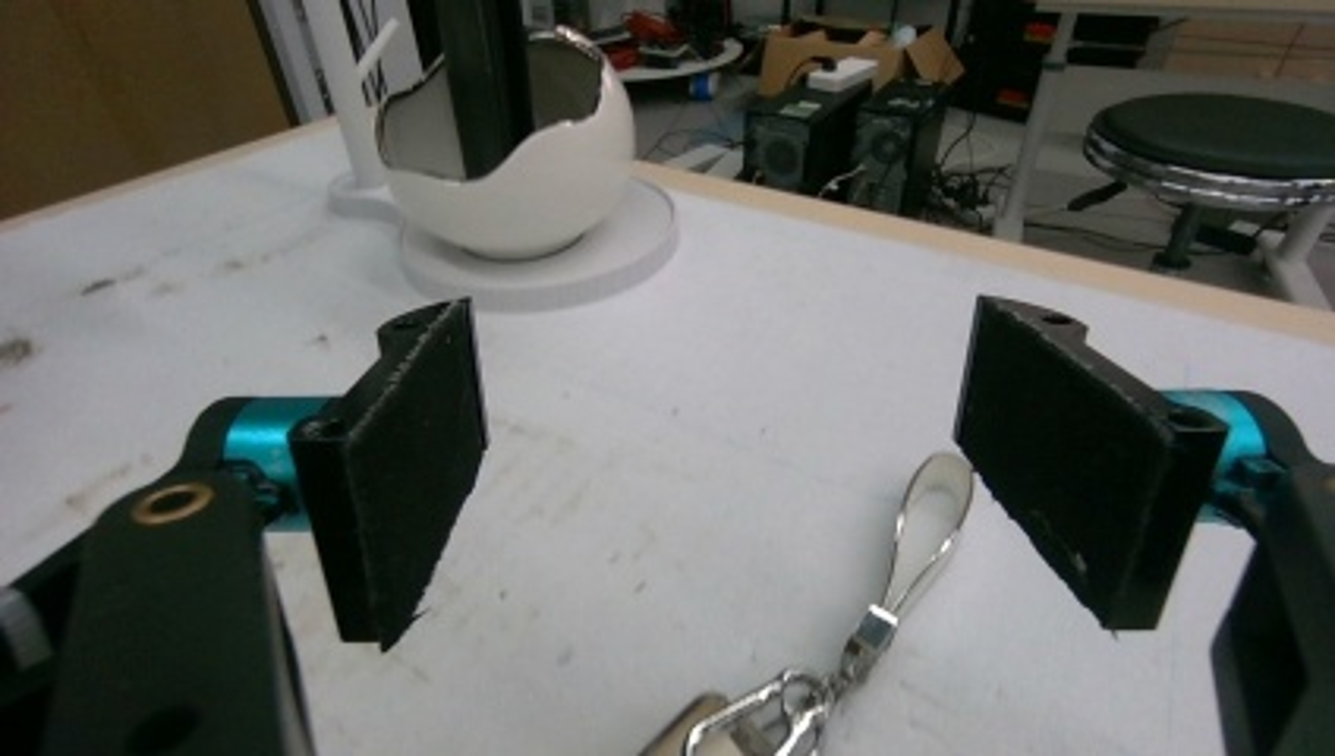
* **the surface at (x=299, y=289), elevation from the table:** 0 millimeters
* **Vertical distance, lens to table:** 192 millimeters
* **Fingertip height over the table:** 118 millimeters
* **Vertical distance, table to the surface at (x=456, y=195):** 63 millimeters
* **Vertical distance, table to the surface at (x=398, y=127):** 73 millimeters
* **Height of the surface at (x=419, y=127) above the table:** 68 millimeters
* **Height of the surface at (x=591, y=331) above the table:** 0 millimeters
